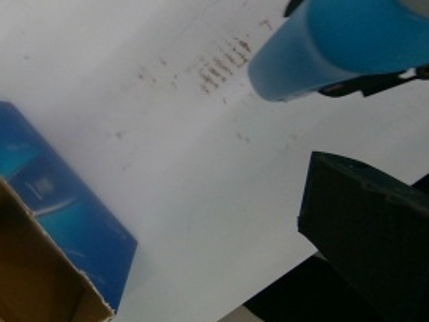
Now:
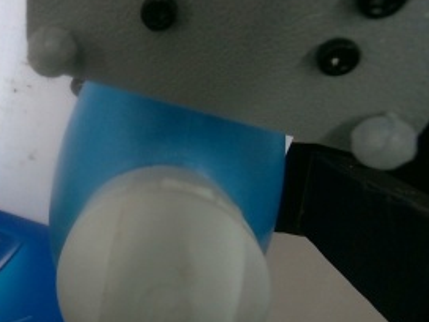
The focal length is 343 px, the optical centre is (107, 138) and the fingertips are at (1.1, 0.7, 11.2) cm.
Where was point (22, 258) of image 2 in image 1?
[79, 209]
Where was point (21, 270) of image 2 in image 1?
[76, 220]
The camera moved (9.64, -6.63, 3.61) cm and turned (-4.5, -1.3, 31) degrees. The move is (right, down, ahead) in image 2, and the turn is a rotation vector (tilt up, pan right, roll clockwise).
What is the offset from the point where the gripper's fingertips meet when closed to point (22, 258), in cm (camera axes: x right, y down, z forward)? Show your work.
Match in image 1: (79, 209)
Lens distortion: small
Corrected for the turn = (79, 209) rotated by (4.5, 1.3, -31) degrees = (120, 185)
Parallax in x = 120 - 22 = 98 px
Pixels from centre = 120 - 107 = 13 px
Depth = (focal length * move right - pixels from centre * move ahead) / parallax = (343 * 9.64 - 13 * 3.61) / 98 = (3306.52 - 46.93) / 98 = 3259.59 / 98 = 33.3 cm
Right of the camera = (x - centre x) * depth / focal length = (22 - 107) * 33.3 / 343 = -8.3 cm
Down from the camera = (y - centre y) * depth / focal length = (258 - 138) * 33.3 / 343 = 11.7 cm
From the fingertips = (right, down, depth) - fingertips = (-8.3, 11.7, 33.3) - (1.1, 0.7, 11.2) = (-9.4, 11.0, 22.1) cm
Would closing now pinch that exact spot? no
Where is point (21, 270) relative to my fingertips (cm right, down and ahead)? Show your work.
Match in image 1: (76, 220)
Lens distortion: small
Corrected for the turn = (76, 220) rotated by (4.5, 1.3, -31) degrees = (123, 195)
Parallax in x = 123 - 21 = 102 px
Pixels from centre = 123 - 107 = 16 px
Depth = (focal length * move right - pixels from centre * move ahead) / parallax = (343 * 9.64 - 16 * 3.61) / 102 = (3306.52 - 57.76) / 102 = 3248.76 / 102 = 31.9 cm
Right of the camera ~ -8.1 cm
Down from the camera ~ 12.4 cm
From the fingertips = (right, down, depth) - fingertips = (-8.1, 12.4, 31.9) - (1.1, 0.7, 11.2) = (-9.2, 11.7, 20.7) cm
Would closing now pinch that exact spot? no
